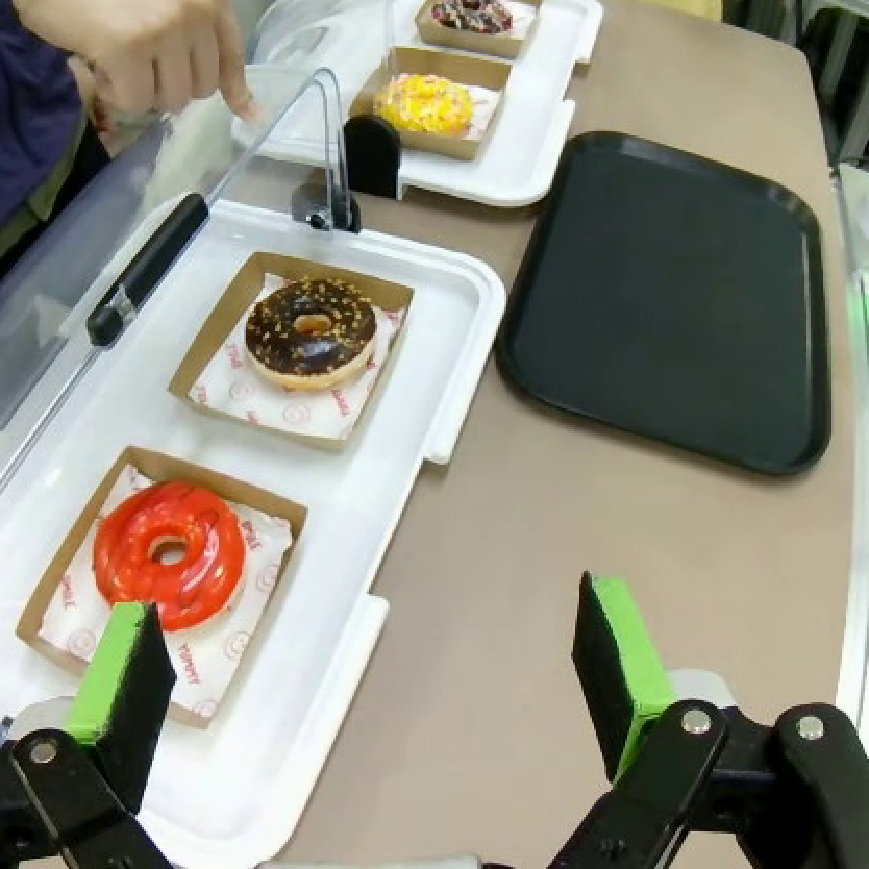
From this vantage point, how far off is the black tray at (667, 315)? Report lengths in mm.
554 mm.
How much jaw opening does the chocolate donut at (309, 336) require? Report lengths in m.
0.091 m.
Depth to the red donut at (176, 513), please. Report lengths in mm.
443 mm.
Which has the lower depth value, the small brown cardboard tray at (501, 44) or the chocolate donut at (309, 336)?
The chocolate donut.
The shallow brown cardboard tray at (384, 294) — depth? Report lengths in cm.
55.7 cm.
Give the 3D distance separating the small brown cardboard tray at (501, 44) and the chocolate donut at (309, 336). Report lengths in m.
0.468 m.
